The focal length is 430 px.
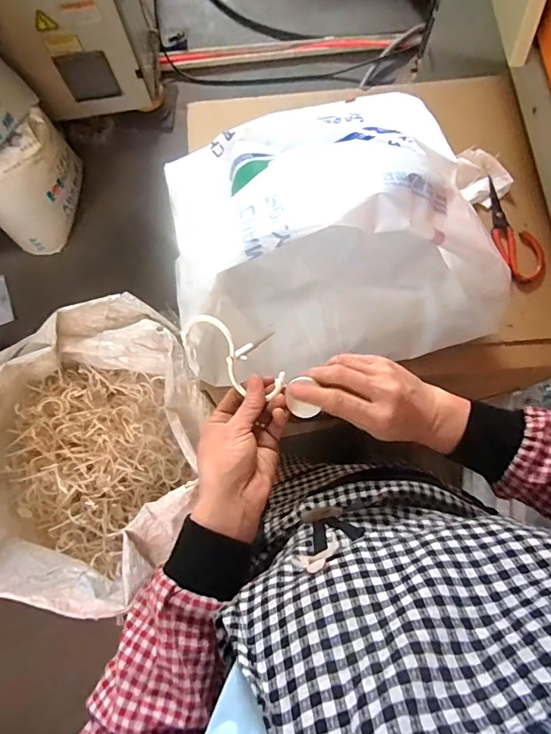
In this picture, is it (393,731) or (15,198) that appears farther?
(15,198)

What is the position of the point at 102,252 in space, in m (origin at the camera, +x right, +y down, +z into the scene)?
(-0.699, -0.460, 1.728)

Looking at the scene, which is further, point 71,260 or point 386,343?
point 71,260

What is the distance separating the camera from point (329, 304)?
2.217 ft

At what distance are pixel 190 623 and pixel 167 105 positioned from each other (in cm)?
183.0

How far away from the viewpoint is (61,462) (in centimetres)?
113.3

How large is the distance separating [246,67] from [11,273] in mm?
1262

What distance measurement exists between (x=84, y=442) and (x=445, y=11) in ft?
5.357

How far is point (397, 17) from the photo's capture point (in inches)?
88.08

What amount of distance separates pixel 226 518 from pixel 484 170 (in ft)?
2.539

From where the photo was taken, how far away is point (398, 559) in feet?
0.957

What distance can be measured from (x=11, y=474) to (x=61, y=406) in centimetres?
21.4

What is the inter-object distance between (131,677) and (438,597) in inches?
9.15

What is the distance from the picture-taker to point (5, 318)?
153.6 cm

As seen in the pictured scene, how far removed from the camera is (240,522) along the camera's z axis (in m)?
0.357

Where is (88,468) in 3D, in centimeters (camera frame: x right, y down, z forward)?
(-49.9, 27.2, 114.4)

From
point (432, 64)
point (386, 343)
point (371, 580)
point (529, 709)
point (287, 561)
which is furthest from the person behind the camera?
point (432, 64)

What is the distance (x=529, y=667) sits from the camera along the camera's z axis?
0.200 metres

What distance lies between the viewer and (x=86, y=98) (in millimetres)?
1328

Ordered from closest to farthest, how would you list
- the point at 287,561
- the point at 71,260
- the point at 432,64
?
1. the point at 287,561
2. the point at 432,64
3. the point at 71,260

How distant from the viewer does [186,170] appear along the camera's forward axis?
68.0cm

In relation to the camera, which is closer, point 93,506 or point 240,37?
point 93,506

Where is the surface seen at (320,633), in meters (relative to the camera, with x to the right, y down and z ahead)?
(0.026, 0.154, 0.248)
